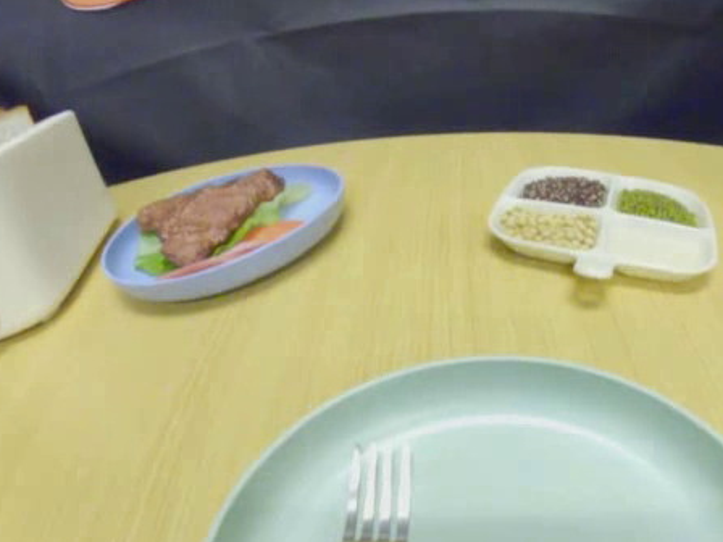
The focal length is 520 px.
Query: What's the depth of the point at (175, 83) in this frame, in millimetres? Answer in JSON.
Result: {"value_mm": 713}
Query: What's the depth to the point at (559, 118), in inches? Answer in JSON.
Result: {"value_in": 28.2}
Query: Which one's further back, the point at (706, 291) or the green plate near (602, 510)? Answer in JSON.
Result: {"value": "point at (706, 291)"}
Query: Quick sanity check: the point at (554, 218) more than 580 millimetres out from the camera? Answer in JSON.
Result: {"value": false}
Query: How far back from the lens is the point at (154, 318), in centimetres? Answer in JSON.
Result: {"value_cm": 33.9}
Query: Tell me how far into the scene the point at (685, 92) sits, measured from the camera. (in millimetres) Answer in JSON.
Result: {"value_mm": 656}
